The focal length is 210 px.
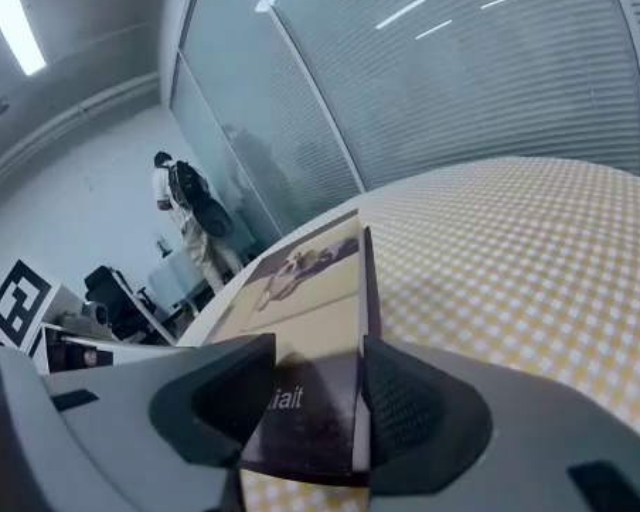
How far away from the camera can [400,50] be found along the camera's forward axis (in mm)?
485

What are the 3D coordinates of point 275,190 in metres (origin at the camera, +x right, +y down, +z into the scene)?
(-0.339, -0.496, 1.545)

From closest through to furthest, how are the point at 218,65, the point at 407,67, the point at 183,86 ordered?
1. the point at 407,67
2. the point at 218,65
3. the point at 183,86

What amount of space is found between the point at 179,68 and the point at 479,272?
2535 mm

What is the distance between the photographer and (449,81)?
0.467 meters

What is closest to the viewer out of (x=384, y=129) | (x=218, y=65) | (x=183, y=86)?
(x=384, y=129)

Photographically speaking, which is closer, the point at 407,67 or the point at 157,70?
the point at 407,67

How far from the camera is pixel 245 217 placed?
7.634ft

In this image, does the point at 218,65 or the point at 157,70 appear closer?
the point at 218,65

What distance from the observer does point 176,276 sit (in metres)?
2.046

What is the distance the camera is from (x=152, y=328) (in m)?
2.085

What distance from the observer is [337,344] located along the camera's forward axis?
105 mm

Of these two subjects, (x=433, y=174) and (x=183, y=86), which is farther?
(x=183, y=86)

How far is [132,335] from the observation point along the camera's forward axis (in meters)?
1.983

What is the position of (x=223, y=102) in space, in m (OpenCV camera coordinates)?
(-0.718, -1.114, 1.252)

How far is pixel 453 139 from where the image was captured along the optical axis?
583 mm

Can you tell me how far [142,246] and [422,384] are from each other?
10.223 feet

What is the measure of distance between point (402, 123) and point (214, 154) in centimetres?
193.0

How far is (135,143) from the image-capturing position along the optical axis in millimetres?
1957

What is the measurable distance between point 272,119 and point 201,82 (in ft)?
2.987

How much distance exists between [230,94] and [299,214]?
99.5cm

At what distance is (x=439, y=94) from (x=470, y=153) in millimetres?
220

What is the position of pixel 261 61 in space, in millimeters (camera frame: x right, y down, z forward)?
(-307, -1003, 827)
